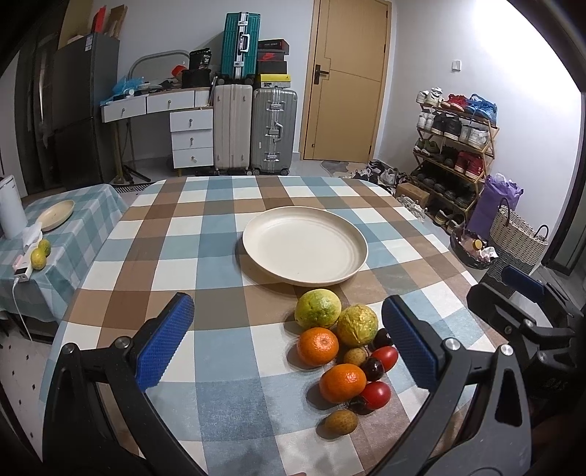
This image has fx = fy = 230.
- Tell me the distance from the viewpoint to point (382, 129).
(A) 3.08m
(B) 1.76m
- (A) 3.08m
- Tell me the distance from the viewpoint to the checked table near (176, 234).
(A) 0.92m
(B) 0.43m
- (B) 0.43m
- Tell me the distance from the viewpoint to point (137, 101).
(A) 0.80m
(B) 1.43m
(C) 0.44m
(D) 2.58m
- (B) 1.43m
- Tell me the distance from the viewpoint to point (443, 75).
(A) 0.90m
(B) 1.70m
(C) 0.48m
- (B) 1.70m
